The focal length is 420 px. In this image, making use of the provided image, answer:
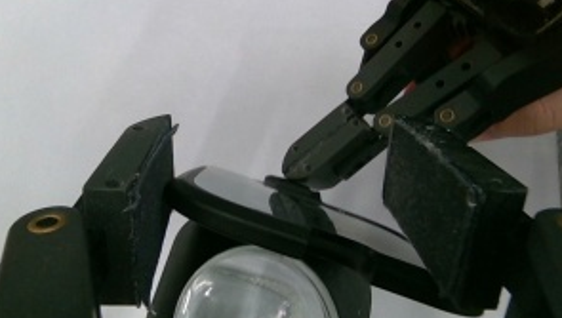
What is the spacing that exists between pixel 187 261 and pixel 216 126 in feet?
0.424

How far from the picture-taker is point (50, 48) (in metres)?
0.253

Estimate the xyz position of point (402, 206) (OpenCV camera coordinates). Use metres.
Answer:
(0.027, 0.011, 0.096)

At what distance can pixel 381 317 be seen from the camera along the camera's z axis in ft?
0.764

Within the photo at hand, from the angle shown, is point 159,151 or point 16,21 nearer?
point 159,151

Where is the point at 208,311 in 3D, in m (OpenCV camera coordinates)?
(-0.024, 0.049, 0.133)

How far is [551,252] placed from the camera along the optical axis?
0.215ft

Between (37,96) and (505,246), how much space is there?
255 millimetres

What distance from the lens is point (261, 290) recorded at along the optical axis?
13.6cm

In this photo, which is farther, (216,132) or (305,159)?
(216,132)

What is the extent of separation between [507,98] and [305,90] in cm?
14.9

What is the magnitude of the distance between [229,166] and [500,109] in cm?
14.7

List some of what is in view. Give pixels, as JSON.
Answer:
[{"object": "black lid", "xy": [284, 218]}, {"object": "small clear container", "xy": [256, 317]}]

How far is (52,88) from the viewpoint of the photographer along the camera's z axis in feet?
0.796

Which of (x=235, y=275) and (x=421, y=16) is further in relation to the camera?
(x=421, y=16)

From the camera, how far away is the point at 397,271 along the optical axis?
0.089 metres

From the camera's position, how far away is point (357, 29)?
312mm

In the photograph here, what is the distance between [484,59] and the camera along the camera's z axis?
0.149 metres
